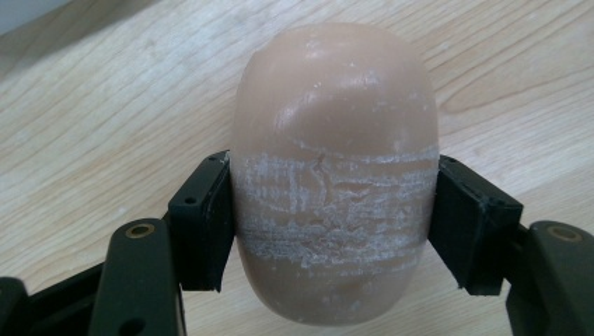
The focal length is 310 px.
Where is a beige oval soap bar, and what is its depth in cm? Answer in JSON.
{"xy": [335, 153], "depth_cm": 7.1}
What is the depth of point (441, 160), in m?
0.091
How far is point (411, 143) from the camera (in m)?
0.074
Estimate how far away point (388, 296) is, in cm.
8.2
